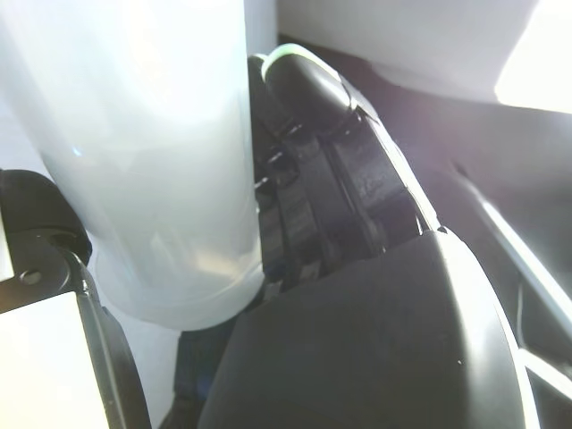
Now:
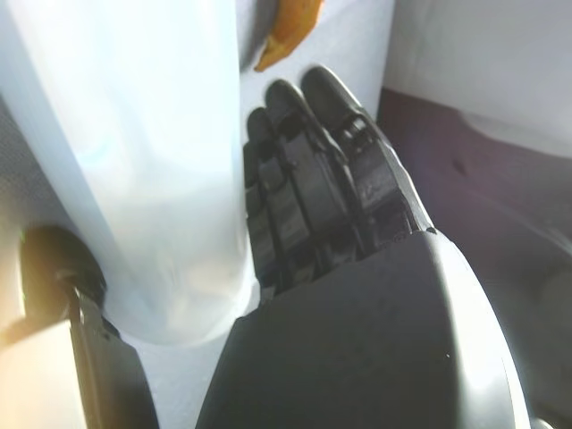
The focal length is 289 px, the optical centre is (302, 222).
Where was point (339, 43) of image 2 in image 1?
out of view
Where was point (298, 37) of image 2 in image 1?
out of view
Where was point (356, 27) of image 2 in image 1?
out of view
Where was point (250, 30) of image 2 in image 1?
out of view
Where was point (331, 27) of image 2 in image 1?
out of view
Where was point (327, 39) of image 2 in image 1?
out of view
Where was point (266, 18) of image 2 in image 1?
out of view
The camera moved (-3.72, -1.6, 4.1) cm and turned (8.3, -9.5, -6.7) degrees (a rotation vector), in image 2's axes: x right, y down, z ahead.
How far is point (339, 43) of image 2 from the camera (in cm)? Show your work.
In image 1: out of view, so can't triangulate
Depth ≈ 26.6 cm
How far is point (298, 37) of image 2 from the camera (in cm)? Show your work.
In image 1: out of view, so can't triangulate
Depth ≈ 18.2 cm
